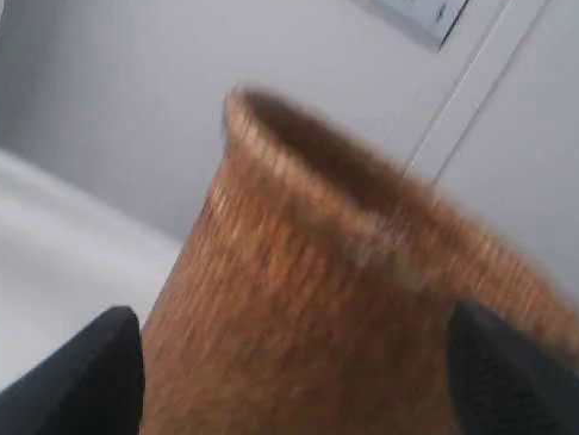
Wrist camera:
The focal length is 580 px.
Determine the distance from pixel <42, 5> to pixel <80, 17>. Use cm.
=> Roughly 5.9 cm.
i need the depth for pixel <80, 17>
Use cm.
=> Around 92.2 cm.
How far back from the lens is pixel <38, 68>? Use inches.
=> Its depth is about 37.2 in.
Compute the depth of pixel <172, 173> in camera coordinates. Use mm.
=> About 1011 mm.
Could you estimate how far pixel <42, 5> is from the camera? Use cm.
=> That's 91.2 cm.
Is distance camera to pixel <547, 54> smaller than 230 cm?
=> yep
